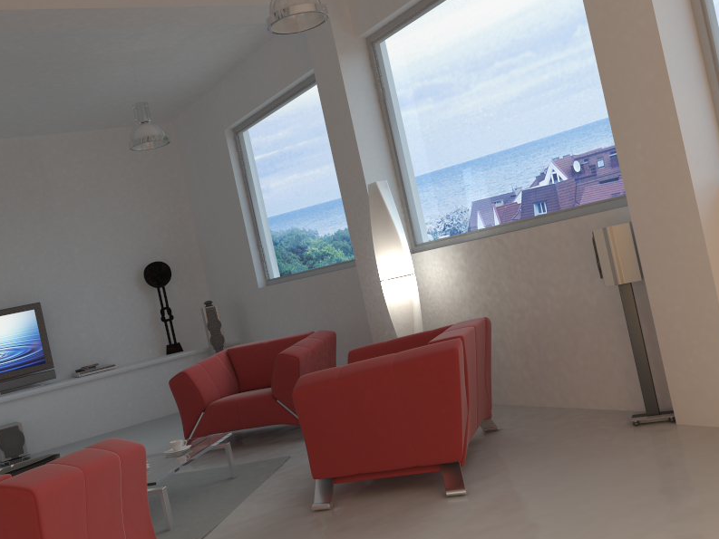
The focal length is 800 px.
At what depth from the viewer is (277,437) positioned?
635cm

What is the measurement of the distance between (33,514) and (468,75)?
420cm

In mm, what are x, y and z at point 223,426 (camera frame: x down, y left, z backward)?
(1216, 1055, -6189)

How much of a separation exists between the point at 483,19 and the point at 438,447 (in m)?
2.99

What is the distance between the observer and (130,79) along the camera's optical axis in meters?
7.89

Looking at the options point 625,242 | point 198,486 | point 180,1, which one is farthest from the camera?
point 180,1

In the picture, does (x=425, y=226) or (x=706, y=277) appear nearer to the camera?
(x=706, y=277)

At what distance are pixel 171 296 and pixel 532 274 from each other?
5.72 metres

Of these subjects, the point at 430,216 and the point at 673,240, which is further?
the point at 430,216

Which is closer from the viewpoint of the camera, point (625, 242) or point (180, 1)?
point (625, 242)

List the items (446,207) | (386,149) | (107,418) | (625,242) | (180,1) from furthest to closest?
(107,418) > (386,149) > (446,207) > (180,1) > (625,242)

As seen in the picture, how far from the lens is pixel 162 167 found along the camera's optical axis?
1002 cm

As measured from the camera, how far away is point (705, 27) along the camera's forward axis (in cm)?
417

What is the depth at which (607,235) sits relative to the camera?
4.48 m

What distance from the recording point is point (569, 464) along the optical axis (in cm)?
407

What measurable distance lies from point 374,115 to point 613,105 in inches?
99.8

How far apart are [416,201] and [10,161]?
17.1ft

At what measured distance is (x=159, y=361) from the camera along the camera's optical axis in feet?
29.7

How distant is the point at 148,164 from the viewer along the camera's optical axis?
9.92 metres

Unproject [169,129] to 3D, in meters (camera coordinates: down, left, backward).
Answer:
(-1.79, 2.42, -10.12)

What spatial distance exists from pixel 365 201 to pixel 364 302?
87cm

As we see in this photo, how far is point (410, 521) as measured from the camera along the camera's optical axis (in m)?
3.69

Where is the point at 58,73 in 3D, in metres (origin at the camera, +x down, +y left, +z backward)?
(-1.79, 2.75, -7.22)
